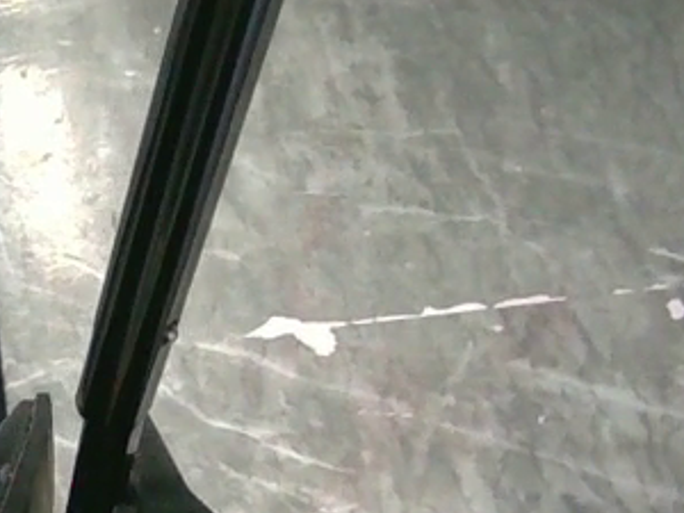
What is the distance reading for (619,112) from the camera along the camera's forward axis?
38.8 centimetres

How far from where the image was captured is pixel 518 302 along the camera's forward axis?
0.39 meters

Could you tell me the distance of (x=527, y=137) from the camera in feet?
1.27

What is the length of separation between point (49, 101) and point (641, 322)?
0.786 ft

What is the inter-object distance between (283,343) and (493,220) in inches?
3.53

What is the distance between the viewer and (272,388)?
1.267ft

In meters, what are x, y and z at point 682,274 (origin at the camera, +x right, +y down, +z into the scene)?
(0.117, 0.007, 0.386)

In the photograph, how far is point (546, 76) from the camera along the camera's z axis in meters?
0.39

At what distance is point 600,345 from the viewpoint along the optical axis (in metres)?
0.39

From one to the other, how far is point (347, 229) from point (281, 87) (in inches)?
2.38

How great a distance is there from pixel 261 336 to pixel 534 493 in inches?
4.54

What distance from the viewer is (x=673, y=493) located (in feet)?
1.26

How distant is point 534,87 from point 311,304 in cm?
11.3

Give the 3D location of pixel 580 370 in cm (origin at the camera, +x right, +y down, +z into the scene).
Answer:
(8.3, 4.2, 38.5)

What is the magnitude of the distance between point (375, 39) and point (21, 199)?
15.2cm

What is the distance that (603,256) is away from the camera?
386 millimetres

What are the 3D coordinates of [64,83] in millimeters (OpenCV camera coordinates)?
(-112, -71, 391)

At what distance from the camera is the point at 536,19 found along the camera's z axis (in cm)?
38.9
